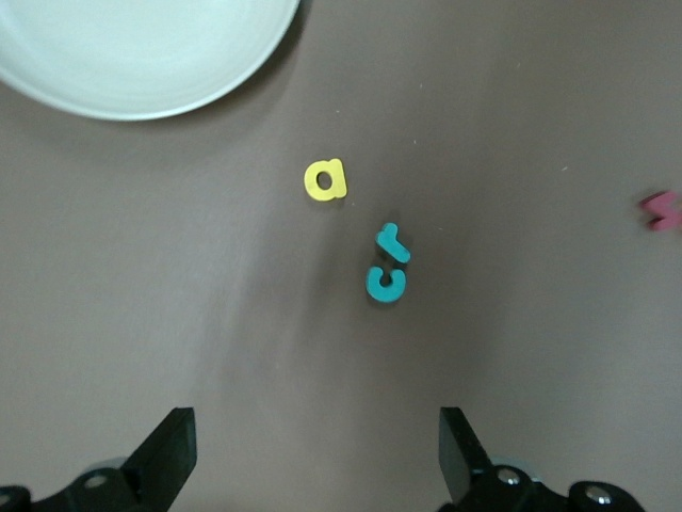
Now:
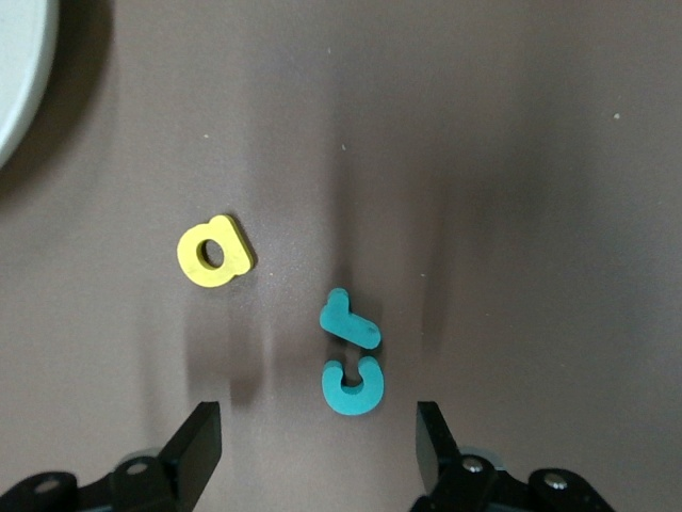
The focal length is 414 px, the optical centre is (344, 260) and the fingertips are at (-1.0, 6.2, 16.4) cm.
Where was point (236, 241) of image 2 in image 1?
[341, 176]
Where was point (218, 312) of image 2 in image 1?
[316, 217]
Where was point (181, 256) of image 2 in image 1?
[306, 177]
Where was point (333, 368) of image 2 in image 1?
[376, 269]
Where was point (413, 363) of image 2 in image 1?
[425, 279]
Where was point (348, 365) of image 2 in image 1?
[385, 270]
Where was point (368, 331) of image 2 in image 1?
[403, 251]
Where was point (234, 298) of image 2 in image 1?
[328, 211]
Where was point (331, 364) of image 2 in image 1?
[376, 267]
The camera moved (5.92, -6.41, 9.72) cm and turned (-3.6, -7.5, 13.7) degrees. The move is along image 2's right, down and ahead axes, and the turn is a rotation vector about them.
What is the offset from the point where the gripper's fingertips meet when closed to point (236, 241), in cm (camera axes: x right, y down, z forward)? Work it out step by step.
Match in image 1: (341, 176)
Lens distortion: small
Without the rotation = (341, 176) rotated by (3.6, 7.5, -13.7) degrees = (372, 145)
Shift in x = 372 − 236 = 136 px
Pixels from centre = 372 − 344 = 28 px
Depth = (focal length × move right − pixels from centre × move ahead) ÷ shift = (414 × 5.92 − 28 × 9.72) ÷ 136 = (2450.88 − 272.16) ÷ 136 = 2178.72 ÷ 136 = 16.0 cm
Right of the camera = (x − centre x) × depth ÷ focal length = (236 − 344) × 16.0 ÷ 414 = -4.2 cm
Down from the camera = (y − centre y) × depth ÷ focal length = (241 − 260) × 16.0 ÷ 414 = -0.7 cm
From the fingertips = (right, down, depth) − fingertips = (-4.2, -0.7, 16.0) − (-1.0, 6.2, 16.4) = (-3.2, -6.9, -0.4) cm
Is that point where the fingertips would close? no
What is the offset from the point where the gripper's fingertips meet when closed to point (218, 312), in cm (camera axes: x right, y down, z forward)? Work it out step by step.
Match in image 1: (316, 217)
Lens distortion: small
Without the rotation = (316, 217) rotated by (3.6, 7.5, -13.7) degrees = (357, 192)
Shift in x = 357 − 218 = 139 px
Pixels from centre = 357 − 344 = 13 px
Depth = (focal length × move right − pixels from centre × move ahead) ÷ shift = (414 × 5.92 − 13 × 9.72) ÷ 139 = (2450.88 − 126.36) ÷ 139 = 2324.52 ÷ 139 = 16.7 cm
Right of the camera = (x − centre x) × depth ÷ focal length = (218 − 344) × 16.7 ÷ 414 = -5.1 cm
Down from the camera = (y − centre y) × depth ÷ focal length = (312 − 260) × 16.7 ÷ 414 = 2.1 cm
From the fingertips = (right, down, depth) − fingertips = (-5.1, 2.1, 16.7) − (-1.0, 6.2, 16.4) = (-4.1, -4.1, 0.3) cm
Is that point where the fingertips would close? no
